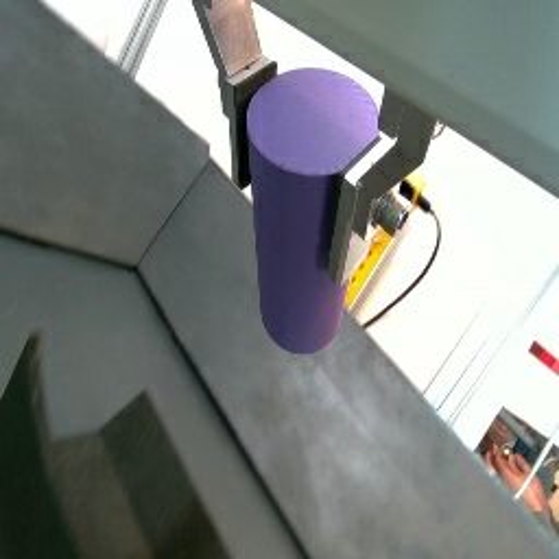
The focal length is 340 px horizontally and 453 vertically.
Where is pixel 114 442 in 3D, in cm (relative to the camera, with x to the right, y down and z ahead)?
(-11.9, 9.1, 25.6)

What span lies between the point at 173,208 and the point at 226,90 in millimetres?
443

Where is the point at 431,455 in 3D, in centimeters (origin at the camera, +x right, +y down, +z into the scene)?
(17.7, 14.5, 37.8)

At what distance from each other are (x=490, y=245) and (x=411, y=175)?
13.8 centimetres

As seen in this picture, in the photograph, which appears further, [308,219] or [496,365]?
[496,365]

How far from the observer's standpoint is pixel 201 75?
0.821 m

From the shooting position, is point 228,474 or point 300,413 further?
point 300,413

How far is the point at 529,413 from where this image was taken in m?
0.455

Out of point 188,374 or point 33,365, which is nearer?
point 33,365

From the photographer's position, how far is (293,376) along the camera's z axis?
41.2cm

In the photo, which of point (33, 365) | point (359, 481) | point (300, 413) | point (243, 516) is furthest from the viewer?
point (300, 413)

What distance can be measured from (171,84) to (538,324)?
84.3 cm

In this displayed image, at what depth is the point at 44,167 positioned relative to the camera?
14.89 inches

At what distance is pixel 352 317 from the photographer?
0.467 m

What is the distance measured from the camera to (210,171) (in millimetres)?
603

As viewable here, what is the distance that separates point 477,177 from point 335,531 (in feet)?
1.394

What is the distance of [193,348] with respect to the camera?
42.0 centimetres

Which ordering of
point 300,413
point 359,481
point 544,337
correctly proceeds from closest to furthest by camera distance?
point 359,481 < point 300,413 < point 544,337

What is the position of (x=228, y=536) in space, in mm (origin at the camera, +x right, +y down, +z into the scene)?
(-37, 160, 284)

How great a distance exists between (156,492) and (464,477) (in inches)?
12.69

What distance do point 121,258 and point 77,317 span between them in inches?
5.08

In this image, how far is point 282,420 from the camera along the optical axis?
38.3cm

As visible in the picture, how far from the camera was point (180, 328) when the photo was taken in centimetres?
43.3
